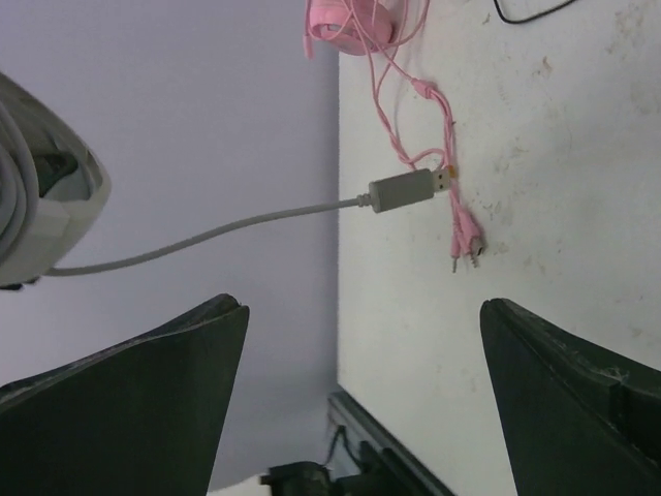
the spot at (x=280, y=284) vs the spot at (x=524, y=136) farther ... The spot at (x=280, y=284)
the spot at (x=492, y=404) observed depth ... 349 millimetres
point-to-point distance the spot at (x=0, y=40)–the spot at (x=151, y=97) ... 213 millimetres
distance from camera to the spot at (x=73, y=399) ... 68 millimetres
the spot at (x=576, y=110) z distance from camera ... 267 millimetres
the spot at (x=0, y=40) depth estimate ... 704 millimetres
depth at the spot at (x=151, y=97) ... 754 millimetres
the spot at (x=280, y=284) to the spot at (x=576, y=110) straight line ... 609 millimetres
